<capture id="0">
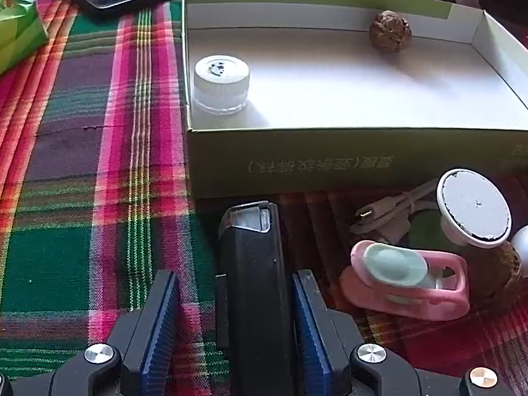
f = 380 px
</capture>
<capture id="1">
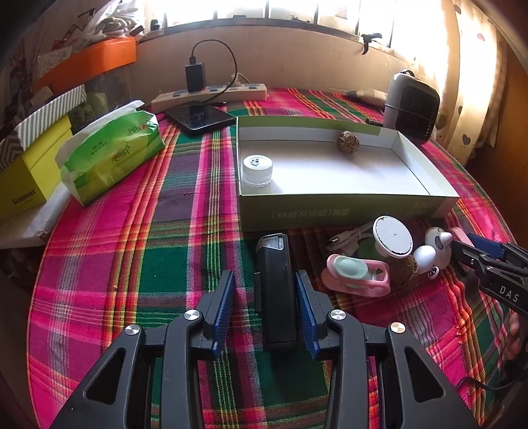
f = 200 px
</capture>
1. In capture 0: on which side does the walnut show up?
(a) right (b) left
a
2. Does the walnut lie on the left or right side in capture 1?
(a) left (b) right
b
